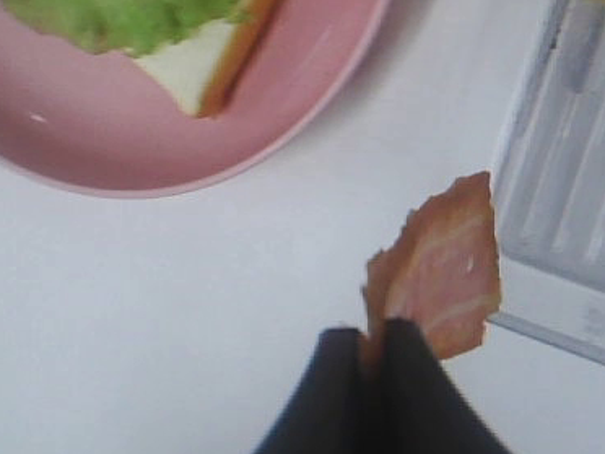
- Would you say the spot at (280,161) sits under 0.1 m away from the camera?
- no
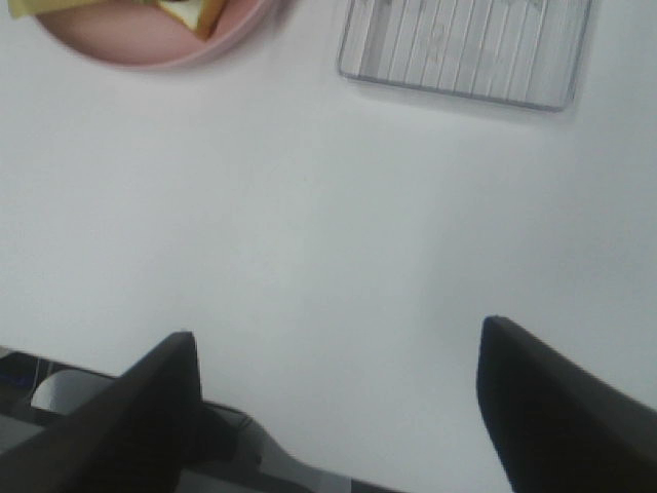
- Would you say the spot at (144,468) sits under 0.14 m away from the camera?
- yes
